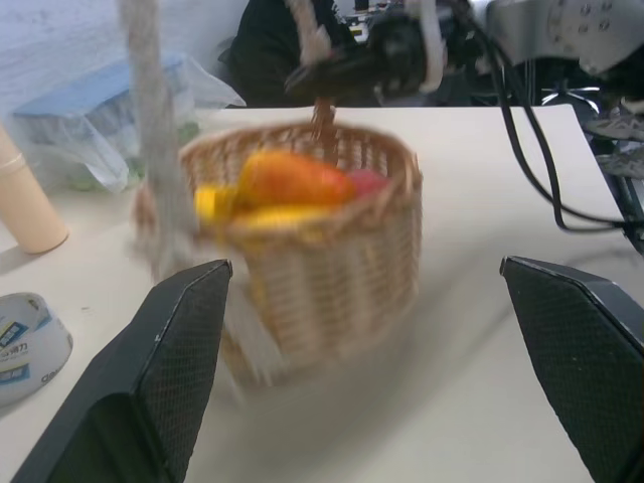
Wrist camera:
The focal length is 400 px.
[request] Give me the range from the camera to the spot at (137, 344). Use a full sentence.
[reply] From the viewpoint of this photo, the spot at (137, 344) is 6.3 cm away.
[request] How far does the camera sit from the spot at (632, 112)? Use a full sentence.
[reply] The distance from the camera to the spot at (632, 112) is 29.2 cm.
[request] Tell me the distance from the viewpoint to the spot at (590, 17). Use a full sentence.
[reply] Relative to the camera, the spot at (590, 17) sits at a depth of 25.9 cm.
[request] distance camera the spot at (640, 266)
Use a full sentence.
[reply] The spot at (640, 266) has a depth from the camera of 33.6 cm.
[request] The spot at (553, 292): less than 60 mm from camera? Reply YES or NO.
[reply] NO
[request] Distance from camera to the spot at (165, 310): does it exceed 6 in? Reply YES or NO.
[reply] NO
